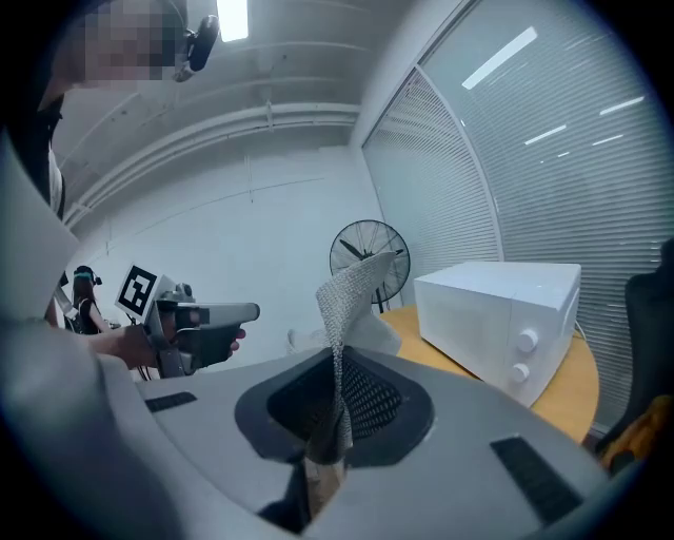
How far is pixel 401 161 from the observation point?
115.7 cm

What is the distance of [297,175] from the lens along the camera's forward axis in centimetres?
165.7

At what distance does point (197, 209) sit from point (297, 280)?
1446 mm

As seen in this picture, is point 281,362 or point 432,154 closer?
point 281,362

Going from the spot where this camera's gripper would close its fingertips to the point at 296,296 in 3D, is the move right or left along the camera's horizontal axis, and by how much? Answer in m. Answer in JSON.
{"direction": "left", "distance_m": 0.436}

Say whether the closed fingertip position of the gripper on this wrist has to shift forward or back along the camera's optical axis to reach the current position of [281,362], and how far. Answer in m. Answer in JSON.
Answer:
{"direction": "back", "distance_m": 0.029}

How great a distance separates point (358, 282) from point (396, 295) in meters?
1.727

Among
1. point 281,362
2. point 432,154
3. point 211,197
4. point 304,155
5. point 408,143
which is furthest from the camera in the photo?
point 304,155

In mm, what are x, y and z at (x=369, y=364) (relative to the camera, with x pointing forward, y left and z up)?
(77, -17, -50)

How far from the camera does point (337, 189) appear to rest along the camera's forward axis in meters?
1.752

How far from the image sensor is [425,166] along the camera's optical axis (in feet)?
3.130

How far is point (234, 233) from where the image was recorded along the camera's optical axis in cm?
151.5

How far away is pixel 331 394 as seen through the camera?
0.307 feet

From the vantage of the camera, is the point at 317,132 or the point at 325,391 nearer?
the point at 325,391

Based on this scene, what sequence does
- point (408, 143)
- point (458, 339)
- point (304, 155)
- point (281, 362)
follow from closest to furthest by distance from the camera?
point (281, 362), point (458, 339), point (408, 143), point (304, 155)

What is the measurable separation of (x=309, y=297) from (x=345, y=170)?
158.9 cm

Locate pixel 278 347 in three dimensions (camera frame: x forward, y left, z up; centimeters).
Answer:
(160.0, 65.6, -86.3)

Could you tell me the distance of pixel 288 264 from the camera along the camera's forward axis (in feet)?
5.388

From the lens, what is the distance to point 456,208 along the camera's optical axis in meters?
0.849

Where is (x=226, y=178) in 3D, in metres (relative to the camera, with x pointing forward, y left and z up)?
(1.479, 1.287, 1.054)

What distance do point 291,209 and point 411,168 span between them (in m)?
1.246

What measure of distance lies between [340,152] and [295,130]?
0.686 metres

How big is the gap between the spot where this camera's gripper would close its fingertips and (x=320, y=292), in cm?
3.8

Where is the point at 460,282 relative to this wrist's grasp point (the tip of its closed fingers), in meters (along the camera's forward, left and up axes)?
(0.269, -0.347, 0.018)

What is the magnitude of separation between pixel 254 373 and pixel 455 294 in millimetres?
454

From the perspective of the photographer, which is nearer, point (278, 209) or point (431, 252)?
point (431, 252)

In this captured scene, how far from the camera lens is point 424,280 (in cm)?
49.8
